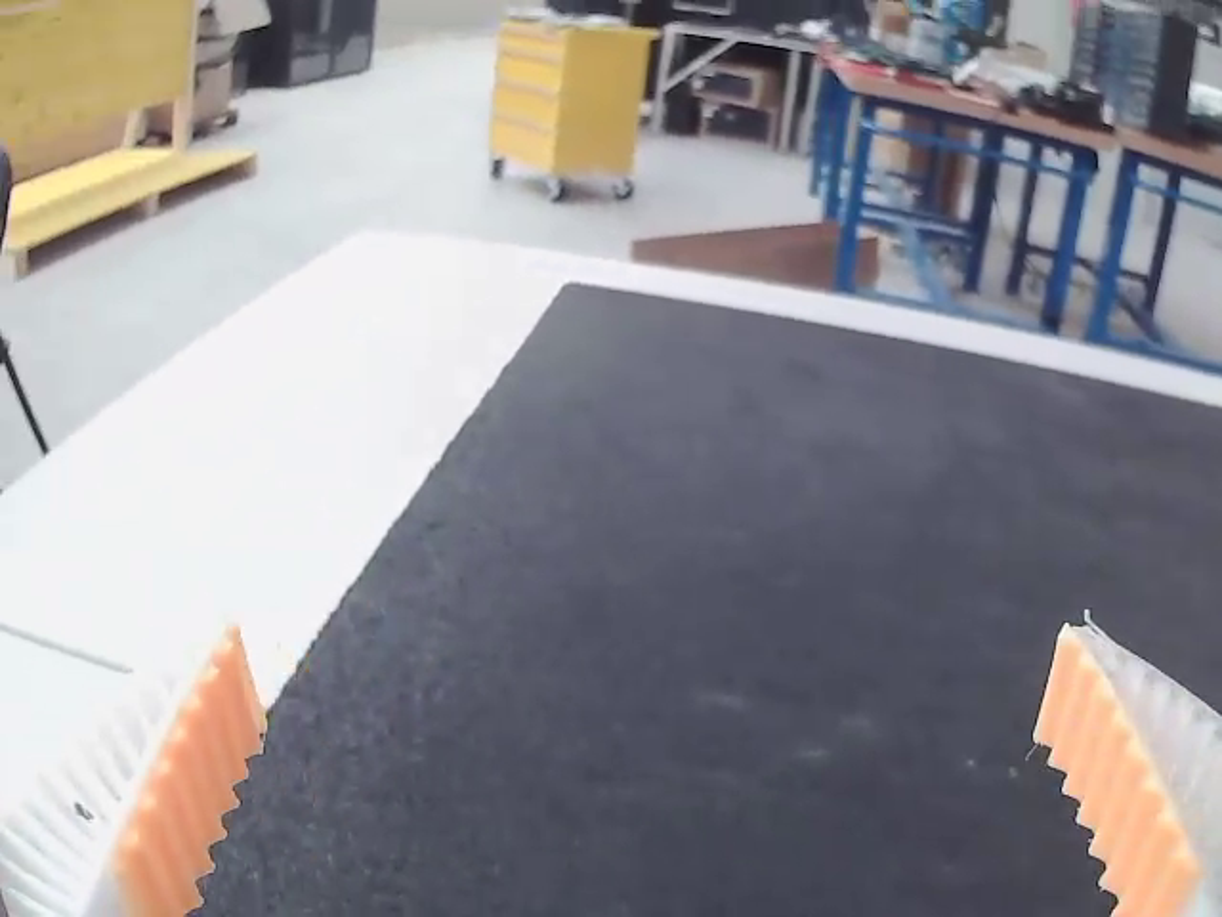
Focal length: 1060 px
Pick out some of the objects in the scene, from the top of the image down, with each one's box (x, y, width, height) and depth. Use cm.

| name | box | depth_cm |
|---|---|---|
| black cabinet | [246, 0, 130, 86] | 692.8 |
| black storage organizer | [1071, 2, 128, 137] | 266.8 |
| yellow drawer cabinet | [491, 21, 166, 180] | 449.9 |
| grey metal table | [649, 23, 170, 130] | 670.8 |
| yellow wooden bench | [4, 149, 252, 128] | 349.8 |
| brown wooden board | [632, 220, 248, 70] | 305.0 |
| black mat | [204, 288, 1018, 629] | 50.4 |

